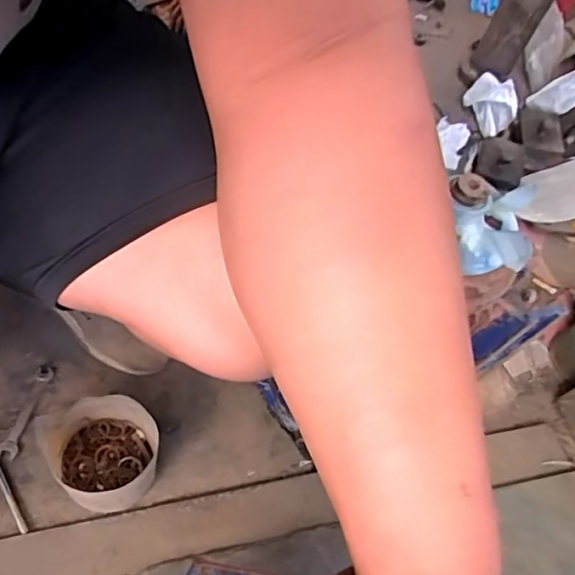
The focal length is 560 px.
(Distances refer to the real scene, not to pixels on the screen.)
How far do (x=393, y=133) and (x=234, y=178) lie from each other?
0.068 metres

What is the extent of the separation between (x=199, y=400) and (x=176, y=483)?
0.395 feet

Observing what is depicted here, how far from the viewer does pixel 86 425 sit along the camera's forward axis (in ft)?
2.105

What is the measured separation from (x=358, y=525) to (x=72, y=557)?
1.673 ft

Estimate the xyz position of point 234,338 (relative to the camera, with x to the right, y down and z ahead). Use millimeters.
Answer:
(-34, 33, 334)

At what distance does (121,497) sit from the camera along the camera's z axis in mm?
585

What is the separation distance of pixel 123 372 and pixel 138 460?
0.435 feet

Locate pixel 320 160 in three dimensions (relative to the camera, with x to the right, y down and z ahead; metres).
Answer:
(0.010, -0.048, 0.244)

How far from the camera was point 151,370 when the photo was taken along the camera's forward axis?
728 millimetres

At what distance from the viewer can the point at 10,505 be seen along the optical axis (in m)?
0.595

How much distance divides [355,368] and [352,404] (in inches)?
0.58

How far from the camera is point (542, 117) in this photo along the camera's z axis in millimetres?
1150

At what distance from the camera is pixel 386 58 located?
0.267 m

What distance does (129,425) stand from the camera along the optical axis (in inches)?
25.99

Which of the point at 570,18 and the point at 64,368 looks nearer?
the point at 64,368

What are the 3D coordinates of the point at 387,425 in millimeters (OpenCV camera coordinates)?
(37, 56, 223)

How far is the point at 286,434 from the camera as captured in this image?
28.97 inches

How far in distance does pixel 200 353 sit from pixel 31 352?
1.566 feet

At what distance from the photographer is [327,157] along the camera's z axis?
0.800 ft
